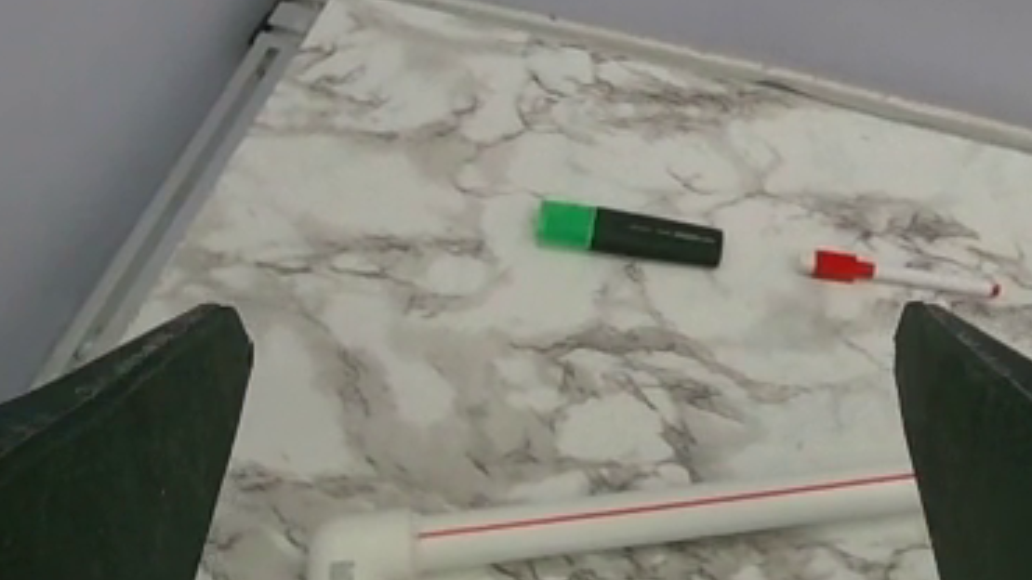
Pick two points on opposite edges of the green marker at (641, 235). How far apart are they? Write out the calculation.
Physical span ~ 10.5 cm
Edges: (536, 221), (721, 247)
Apparent span = sqrt((721 - 536)**2 + (247 - 221)**2) = 187 px
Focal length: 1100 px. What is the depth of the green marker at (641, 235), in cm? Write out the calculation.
Depth = focal length * physical span / apparent span = 1100 * 10.5 / 187 = 61.8 cm
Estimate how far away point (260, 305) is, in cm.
59.2
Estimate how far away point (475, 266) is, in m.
0.612
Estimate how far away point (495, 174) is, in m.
0.649
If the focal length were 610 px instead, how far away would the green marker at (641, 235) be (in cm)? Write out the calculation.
Depth = focal length * physical span / apparent span = 610 * 10.5 / 187 = 34.3 cm
